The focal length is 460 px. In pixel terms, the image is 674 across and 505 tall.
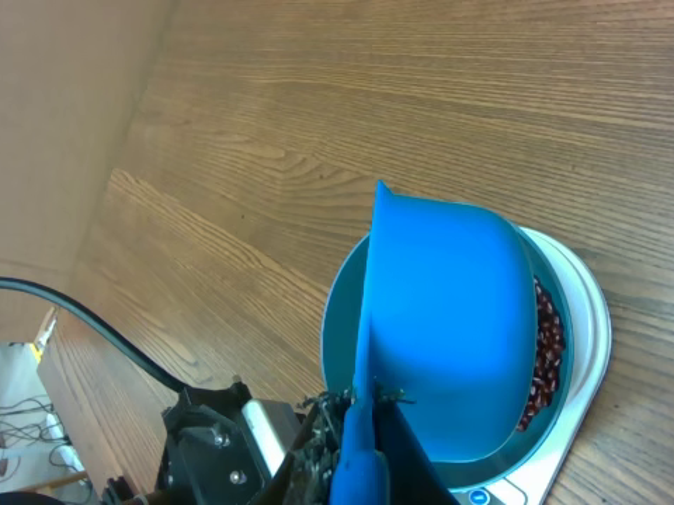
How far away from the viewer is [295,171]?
540mm

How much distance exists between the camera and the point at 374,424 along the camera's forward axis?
0.077m

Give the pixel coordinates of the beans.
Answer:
(545, 357)

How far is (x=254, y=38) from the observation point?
666mm

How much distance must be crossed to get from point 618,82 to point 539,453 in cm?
27.2

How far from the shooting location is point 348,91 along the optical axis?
1.676 feet

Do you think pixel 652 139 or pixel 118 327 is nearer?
pixel 652 139

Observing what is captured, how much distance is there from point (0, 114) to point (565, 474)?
94.0 centimetres

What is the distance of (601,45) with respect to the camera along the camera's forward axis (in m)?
0.335

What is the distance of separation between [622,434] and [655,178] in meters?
0.170

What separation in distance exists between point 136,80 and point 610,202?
86.6cm

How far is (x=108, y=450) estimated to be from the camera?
67.8 cm

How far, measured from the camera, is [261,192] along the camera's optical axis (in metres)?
0.573

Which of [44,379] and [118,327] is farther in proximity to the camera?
[44,379]

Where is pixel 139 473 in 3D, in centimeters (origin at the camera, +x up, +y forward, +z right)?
(-29.1, 61.5, -25.8)

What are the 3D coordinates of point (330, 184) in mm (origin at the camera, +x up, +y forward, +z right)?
(74, 497, -6)

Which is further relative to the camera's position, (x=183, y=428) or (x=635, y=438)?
(x=635, y=438)

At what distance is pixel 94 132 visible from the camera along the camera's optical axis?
877 mm
